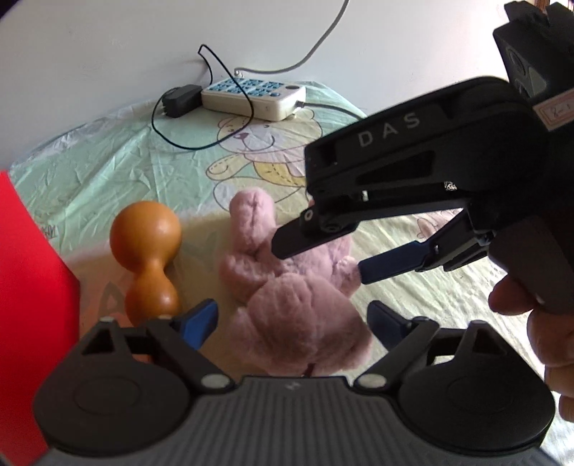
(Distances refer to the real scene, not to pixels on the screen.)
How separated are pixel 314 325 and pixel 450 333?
59 millimetres

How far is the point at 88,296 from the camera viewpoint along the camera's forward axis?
0.17 metres

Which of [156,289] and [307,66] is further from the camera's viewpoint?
[307,66]

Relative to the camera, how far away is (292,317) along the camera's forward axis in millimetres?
116

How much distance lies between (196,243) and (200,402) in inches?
6.89

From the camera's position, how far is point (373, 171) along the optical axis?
0.244 ft

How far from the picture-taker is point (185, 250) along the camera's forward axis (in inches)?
8.11

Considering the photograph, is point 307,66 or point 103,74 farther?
point 307,66

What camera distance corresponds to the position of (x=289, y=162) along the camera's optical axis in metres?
0.29

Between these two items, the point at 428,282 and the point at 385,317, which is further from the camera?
the point at 428,282

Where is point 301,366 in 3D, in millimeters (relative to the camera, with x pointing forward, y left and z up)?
(111, -3, -58)

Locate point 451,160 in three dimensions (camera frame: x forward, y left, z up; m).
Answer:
(0.063, -0.043, 0.022)

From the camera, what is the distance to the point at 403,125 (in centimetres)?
6.2

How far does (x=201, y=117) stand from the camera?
367 millimetres

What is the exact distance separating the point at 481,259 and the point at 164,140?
1.339 ft

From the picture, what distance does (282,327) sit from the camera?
0.12 meters

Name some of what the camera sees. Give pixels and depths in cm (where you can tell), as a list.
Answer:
- black charger (179, 100): 34.9 cm
- orange wooden gourd (144, 247): 15.7 cm
- white power strip (274, 107): 33.6 cm
- red box (28, 286)
- pink plush rabbit (297, 309): 11.9 cm
